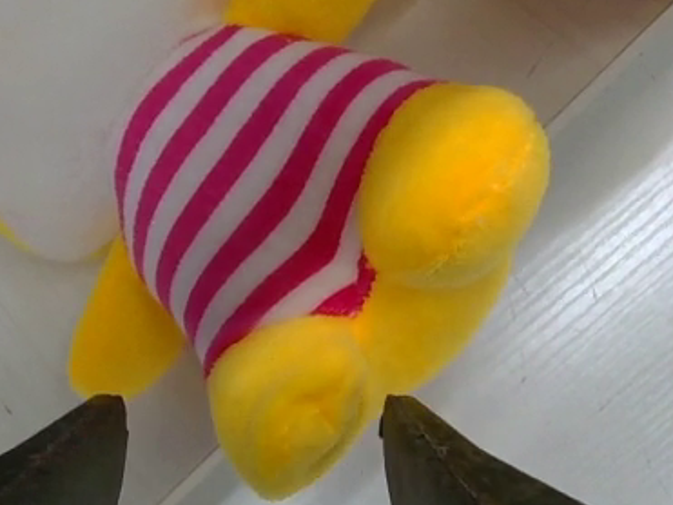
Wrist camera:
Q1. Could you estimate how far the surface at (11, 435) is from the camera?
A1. ~0.214 metres

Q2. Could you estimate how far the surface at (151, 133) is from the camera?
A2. ~0.156 metres

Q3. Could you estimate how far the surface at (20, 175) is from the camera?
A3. ~0.172 metres

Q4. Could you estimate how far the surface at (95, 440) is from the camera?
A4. ~0.118 metres

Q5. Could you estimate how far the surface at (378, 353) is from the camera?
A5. ~0.133 metres

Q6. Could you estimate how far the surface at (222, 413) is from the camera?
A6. ~0.128 metres

